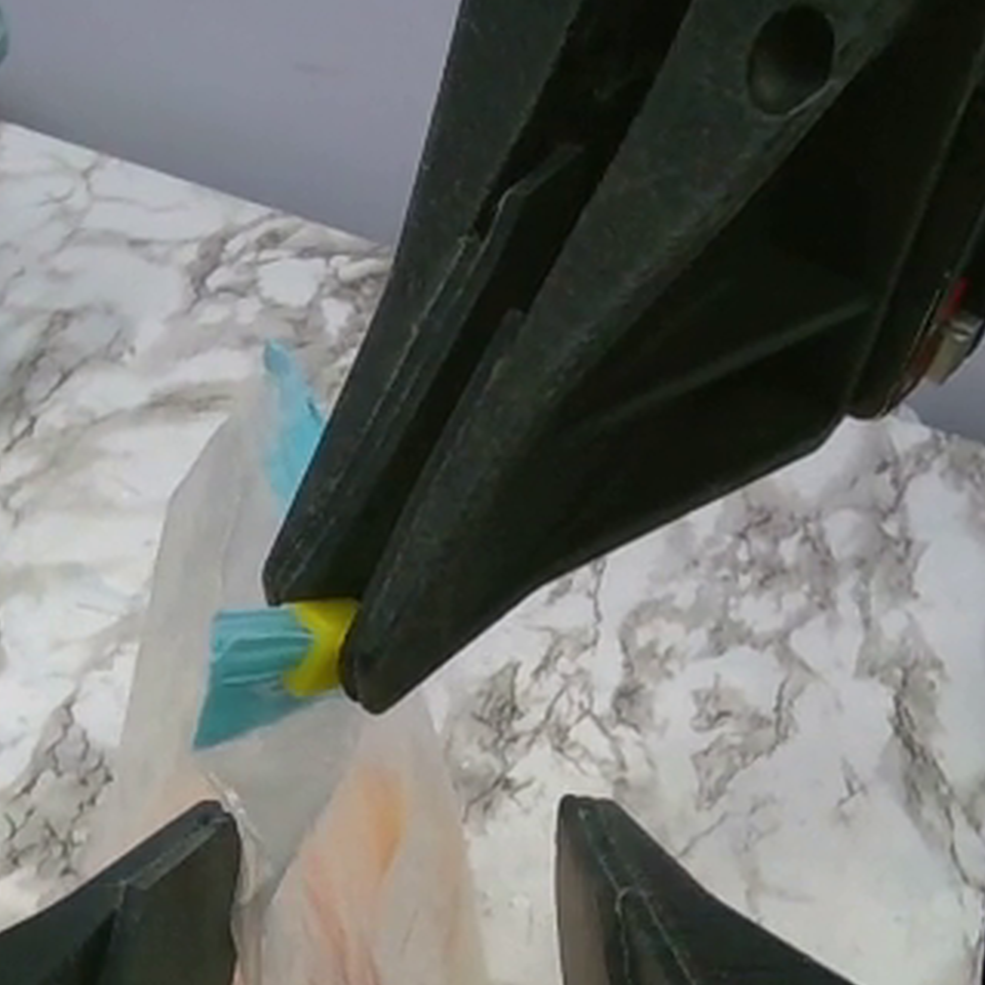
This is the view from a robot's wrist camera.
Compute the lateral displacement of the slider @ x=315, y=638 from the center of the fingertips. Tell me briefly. Best guess: 0.9 centimetres to the left.
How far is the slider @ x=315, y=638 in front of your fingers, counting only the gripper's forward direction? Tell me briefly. About 1.1 centimetres along the axis.
